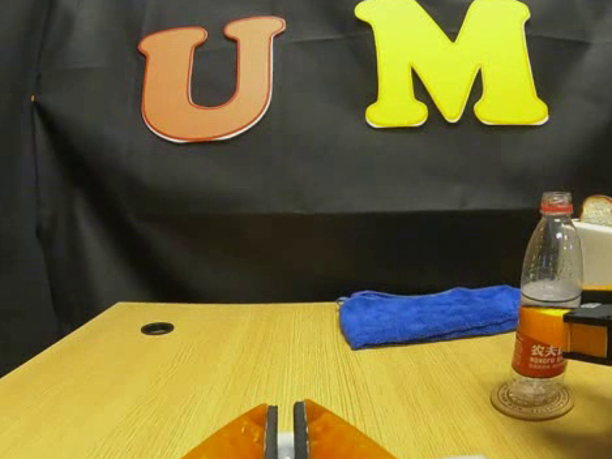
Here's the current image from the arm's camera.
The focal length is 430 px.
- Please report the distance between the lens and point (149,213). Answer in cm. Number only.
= 72.7
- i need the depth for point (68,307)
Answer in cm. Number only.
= 74.4
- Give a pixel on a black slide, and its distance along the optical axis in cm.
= no black slide in view
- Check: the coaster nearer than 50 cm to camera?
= yep
